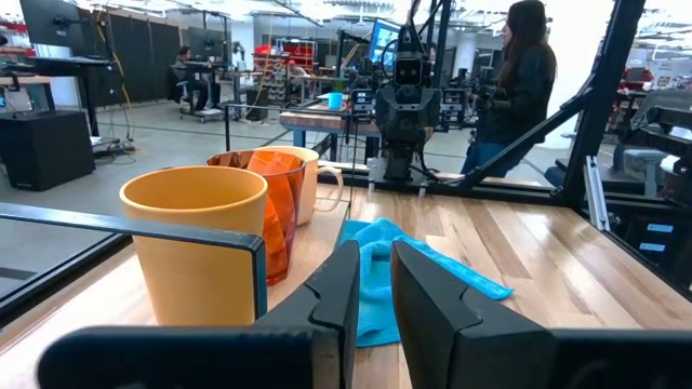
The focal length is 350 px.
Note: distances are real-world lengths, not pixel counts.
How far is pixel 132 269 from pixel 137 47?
18.069ft

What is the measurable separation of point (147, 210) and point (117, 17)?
18.482ft

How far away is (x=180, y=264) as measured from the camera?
0.605ft

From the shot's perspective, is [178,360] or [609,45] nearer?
[178,360]

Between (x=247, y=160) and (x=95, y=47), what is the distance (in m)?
4.676

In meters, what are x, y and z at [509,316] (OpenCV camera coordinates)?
(0.029, 0.021, 0.062)

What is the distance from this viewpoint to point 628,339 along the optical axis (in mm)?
35

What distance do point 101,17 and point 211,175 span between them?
494.8cm

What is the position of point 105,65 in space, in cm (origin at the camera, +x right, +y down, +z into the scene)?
(-264.7, -144.1, 377.5)

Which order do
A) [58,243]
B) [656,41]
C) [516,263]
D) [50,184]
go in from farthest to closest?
[656,41] → [50,184] → [58,243] → [516,263]

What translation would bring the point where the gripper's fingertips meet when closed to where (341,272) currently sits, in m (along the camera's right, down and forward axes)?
(-0.012, -0.002, -0.029)

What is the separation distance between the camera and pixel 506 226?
2.036ft

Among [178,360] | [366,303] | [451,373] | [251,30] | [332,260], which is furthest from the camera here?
[251,30]

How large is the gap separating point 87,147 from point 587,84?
13.139 feet

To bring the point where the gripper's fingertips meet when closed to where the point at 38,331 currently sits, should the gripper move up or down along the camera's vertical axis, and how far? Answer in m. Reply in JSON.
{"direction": "down", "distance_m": 0.104}

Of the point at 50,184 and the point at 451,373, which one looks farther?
the point at 50,184

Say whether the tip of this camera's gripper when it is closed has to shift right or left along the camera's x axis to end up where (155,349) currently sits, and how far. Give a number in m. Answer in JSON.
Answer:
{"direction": "left", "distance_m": 0.029}

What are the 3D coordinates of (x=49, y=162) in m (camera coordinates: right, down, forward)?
(-2.603, -0.303, 3.013)

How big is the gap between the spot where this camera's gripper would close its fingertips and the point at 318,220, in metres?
0.382

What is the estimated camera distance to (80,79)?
3.722 meters

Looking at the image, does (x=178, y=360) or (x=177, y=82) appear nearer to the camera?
(x=178, y=360)

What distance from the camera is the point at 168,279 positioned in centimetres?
19.2

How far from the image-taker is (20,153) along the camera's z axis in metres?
2.910

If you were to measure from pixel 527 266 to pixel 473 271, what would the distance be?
9.3 cm

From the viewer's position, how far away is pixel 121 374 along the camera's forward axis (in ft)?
0.117

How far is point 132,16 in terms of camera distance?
181.89 inches

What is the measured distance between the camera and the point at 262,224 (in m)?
0.233
